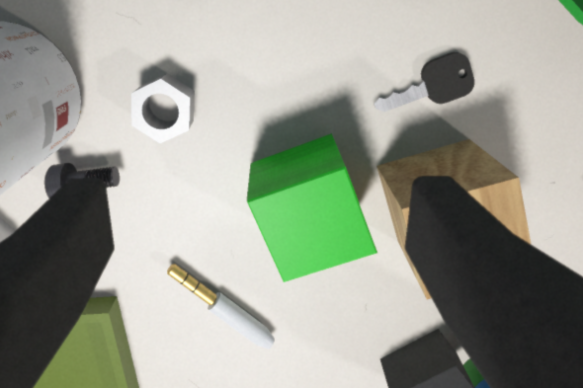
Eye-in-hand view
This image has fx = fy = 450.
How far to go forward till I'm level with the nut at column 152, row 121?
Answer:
~10.0 cm
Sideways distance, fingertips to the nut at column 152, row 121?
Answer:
Left 4.8 cm
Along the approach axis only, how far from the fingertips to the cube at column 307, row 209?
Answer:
~6.4 cm
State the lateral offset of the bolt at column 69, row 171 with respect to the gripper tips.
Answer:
Left 9.0 cm
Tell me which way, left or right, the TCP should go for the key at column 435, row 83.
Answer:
Right
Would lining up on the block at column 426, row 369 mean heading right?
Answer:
Yes
